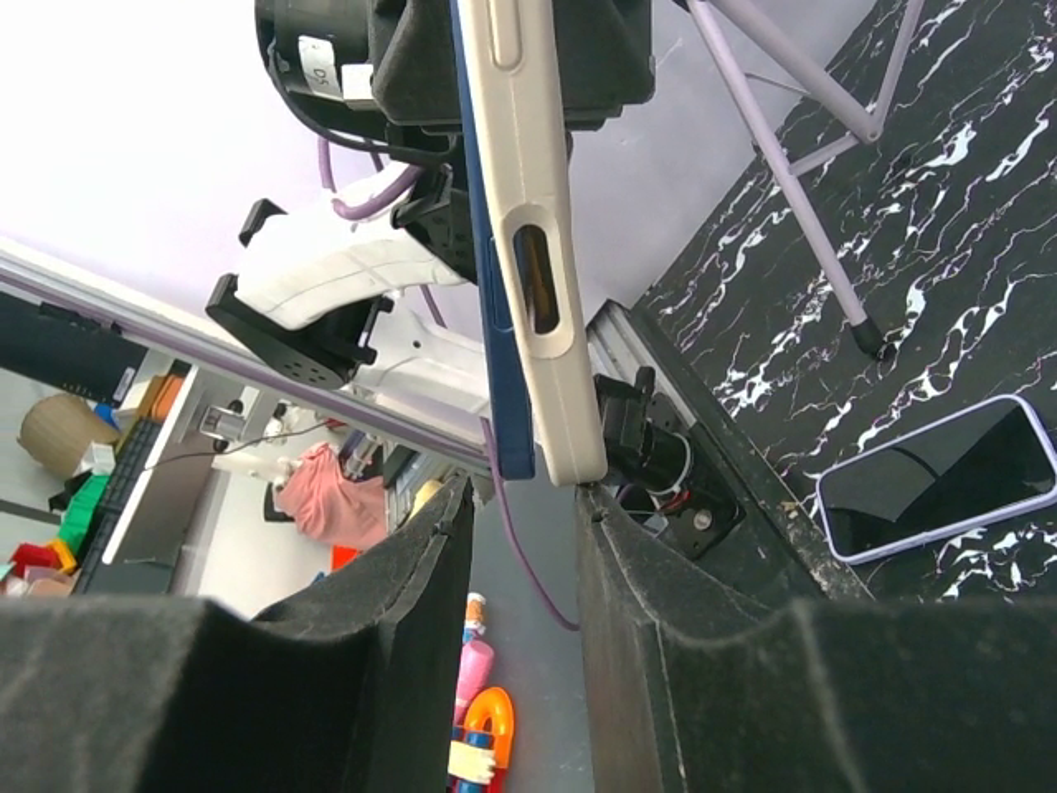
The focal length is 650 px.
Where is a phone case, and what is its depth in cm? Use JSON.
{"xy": [507, 33], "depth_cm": 8.1}
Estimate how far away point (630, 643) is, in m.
0.07
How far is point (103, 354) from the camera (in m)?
0.83
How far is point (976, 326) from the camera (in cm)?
45.9
